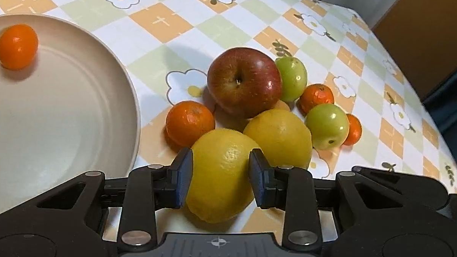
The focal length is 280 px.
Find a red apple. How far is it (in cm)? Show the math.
Pixel: (244, 82)
Endpoints: (228, 50), (260, 112)
Apparent size = sqrt((260 - 228)^2 + (112 - 50)^2) = 70 px
Physical size: about 5.9 cm
Distance from the camera = focal length * physical size / apparent size = 280 * 5.9 / 70 = 23.6 cm
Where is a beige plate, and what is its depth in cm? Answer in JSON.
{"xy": [32, 128], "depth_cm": 17.3}
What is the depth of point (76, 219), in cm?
6.4
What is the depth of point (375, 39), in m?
0.585
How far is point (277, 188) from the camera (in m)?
0.106
